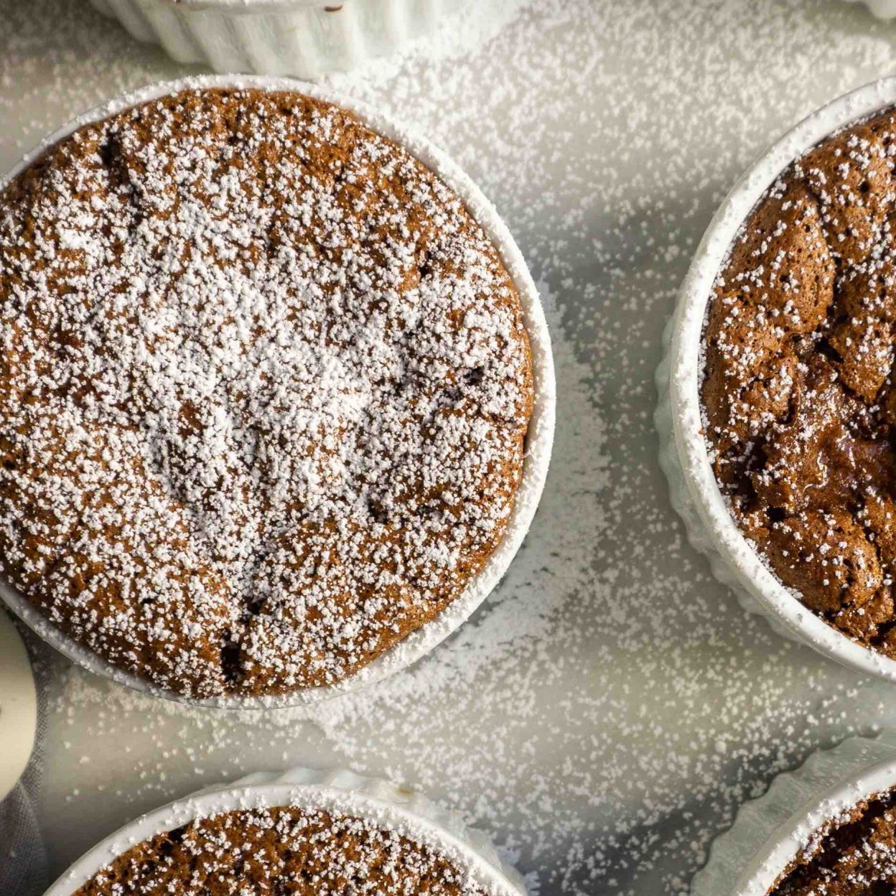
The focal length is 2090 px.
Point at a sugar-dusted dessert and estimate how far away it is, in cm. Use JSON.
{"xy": [232, 391], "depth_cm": 29.3}
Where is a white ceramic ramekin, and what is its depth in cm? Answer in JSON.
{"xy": [690, 362], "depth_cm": 29.4}
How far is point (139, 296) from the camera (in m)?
0.292
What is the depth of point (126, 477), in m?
0.293
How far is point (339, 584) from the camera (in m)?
0.293
